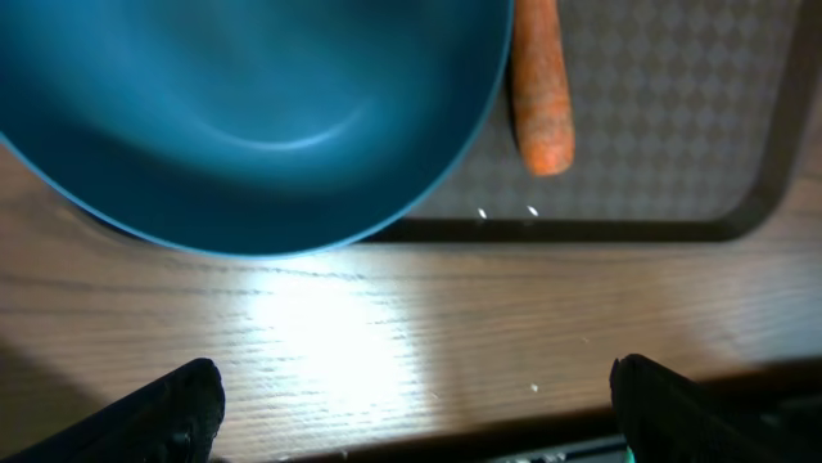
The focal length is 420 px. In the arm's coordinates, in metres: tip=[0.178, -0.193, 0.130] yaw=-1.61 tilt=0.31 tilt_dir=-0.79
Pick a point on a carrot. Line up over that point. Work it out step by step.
Carrot: pixel (543, 117)
Where the gripper would land: (358, 238)
Offset right in the picture ≈ 0.089 m
Offset up in the picture ≈ 0.063 m
Picture right, in the arm's axes = (cos(yaw), sin(yaw)) = (cos(-1.61), sin(-1.61)) = (-0.039, -0.999)
Picture up, in the arm's axes = (-sin(yaw), cos(yaw)) = (0.999, -0.039)
Move = offset right × picture right + offset up × picture up = 0.089 × (-0.039, -0.999) + 0.063 × (0.999, -0.039) = (0.059, -0.091) m
New position = tip + move = (0.178, -0.193) + (0.059, -0.091) = (0.237, -0.284) m
Distance to move = √(0.059² + (-0.091)²) = 0.108 m
Already lined up (within 0.02 m)? 0.108 ≥ 0.02, so no
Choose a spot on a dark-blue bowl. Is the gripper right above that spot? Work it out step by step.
Dark-blue bowl: pixel (247, 126)
Where the gripper would land: (358, 238)
Offset right in the picture ≈ -0.052 m
Offset up in the picture ≈ 0.057 m
Picture right, in the arm's axes = (cos(yaw), sin(yaw)) = (cos(-1.61), sin(-1.61)) = (-0.039, -0.999)
Picture up, in the arm's axes = (-sin(yaw), cos(yaw)) = (0.999, -0.039)
Move = offset right × picture right + offset up × picture up = -0.052 × (-0.039, -0.999) + 0.057 × (0.999, -0.039) = (0.059, 0.050) m
New position = tip + move = (0.178, -0.193) + (0.059, 0.050) = (0.237, -0.143) m
Distance to move = √(0.059² + 0.050²) = 0.077 m
Lined up (within 0.02 m)? 0.077 ≥ 0.02, so no
